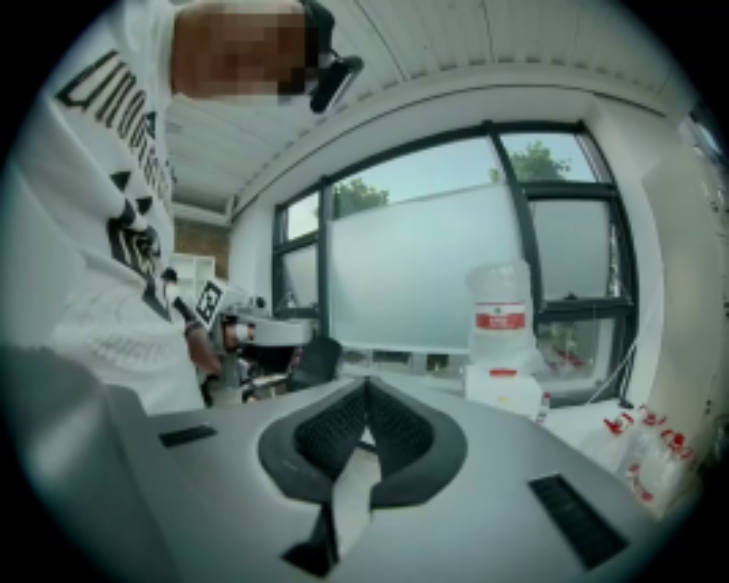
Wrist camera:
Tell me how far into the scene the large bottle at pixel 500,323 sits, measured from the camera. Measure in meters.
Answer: 0.53 m
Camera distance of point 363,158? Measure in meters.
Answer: 1.45 m
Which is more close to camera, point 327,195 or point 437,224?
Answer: point 437,224
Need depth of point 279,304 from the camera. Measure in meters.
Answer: 2.07 m
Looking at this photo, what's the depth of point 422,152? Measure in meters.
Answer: 1.24 m
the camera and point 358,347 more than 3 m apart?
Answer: no
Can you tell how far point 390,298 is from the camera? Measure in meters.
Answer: 1.39 m
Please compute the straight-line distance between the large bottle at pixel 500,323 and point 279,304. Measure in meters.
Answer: 2.23 m
